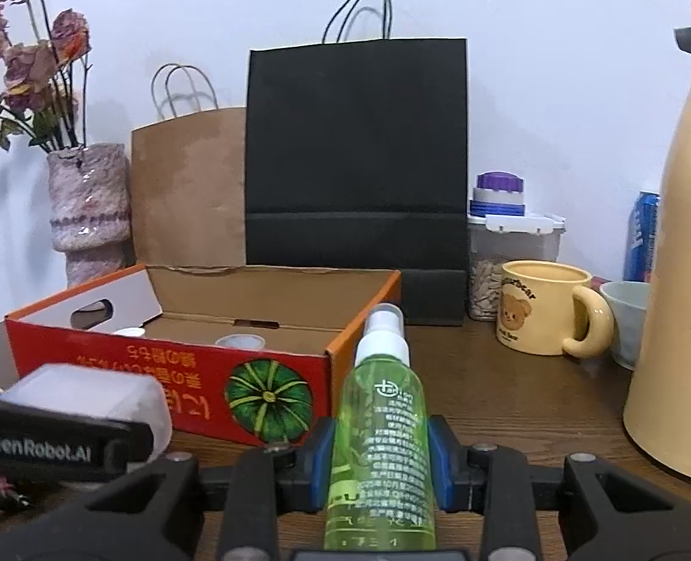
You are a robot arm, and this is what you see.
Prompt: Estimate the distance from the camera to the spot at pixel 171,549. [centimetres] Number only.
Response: 5.4

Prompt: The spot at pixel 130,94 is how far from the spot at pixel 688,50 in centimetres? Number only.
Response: 72.9

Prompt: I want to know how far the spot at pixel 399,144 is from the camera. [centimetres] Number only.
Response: 47.5

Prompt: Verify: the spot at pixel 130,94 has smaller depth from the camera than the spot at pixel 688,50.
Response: No.

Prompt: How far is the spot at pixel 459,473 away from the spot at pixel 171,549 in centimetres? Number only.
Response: 6.6

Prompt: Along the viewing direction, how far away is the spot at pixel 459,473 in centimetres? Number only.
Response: 9.4

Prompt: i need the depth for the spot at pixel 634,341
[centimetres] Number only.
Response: 34.6

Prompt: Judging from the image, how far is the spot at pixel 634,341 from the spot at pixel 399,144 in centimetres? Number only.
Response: 31.2

